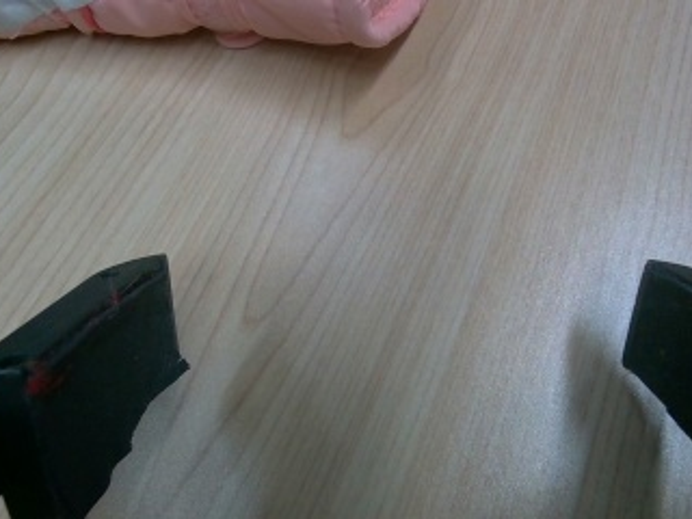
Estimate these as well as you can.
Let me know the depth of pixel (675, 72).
12.9 centimetres.
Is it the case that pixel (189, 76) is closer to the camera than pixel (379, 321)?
No.
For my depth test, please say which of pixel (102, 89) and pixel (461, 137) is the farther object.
Pixel (102, 89).
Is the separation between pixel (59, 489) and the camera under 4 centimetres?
No.
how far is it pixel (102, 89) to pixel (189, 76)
3.1 centimetres.
